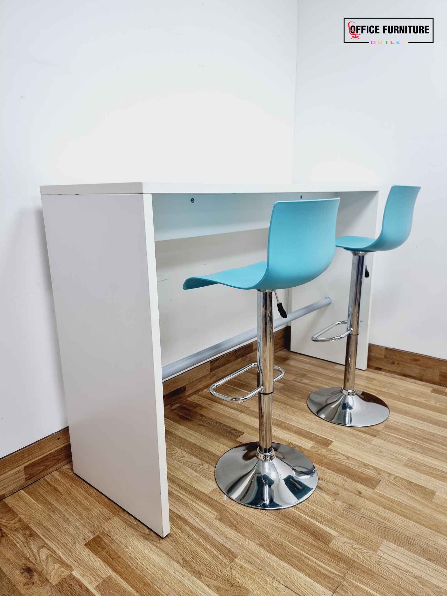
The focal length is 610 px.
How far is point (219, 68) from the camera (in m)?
3.155
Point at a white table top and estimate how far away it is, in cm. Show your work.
Location: (200, 189)
Edge pixels: (40, 189), (379, 186)
Span in the image = sqrt((379 - 40)^2 + (189 - 186)^2) = 339 px
True span ≈ 119.1 cm
Distance from the camera = focal length * true span / span in the image = 610 * 119.1 / 339 = 214.3 cm
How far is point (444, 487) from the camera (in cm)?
245.9
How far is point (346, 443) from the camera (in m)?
2.763
